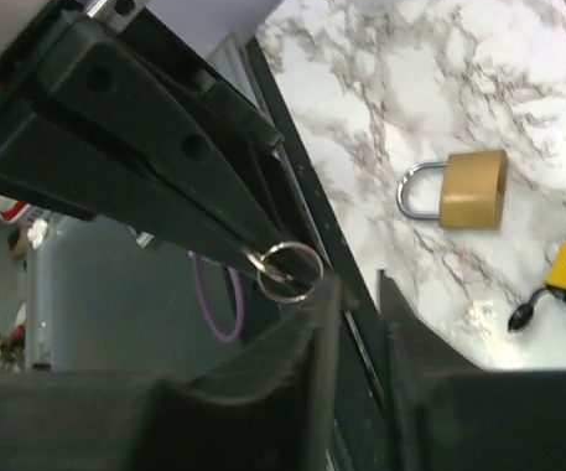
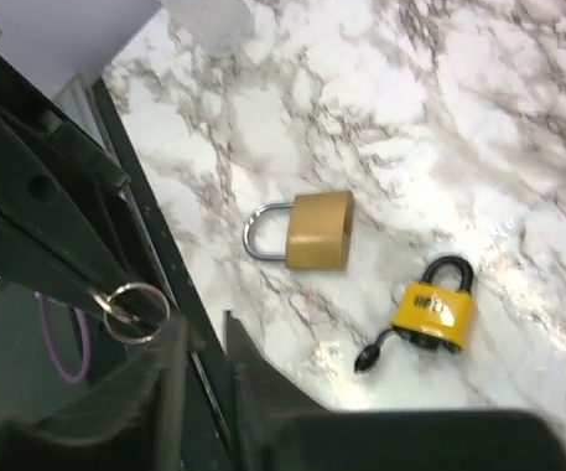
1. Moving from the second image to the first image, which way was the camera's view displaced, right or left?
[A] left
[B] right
[A] left
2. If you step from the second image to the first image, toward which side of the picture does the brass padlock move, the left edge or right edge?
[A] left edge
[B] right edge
[B] right edge
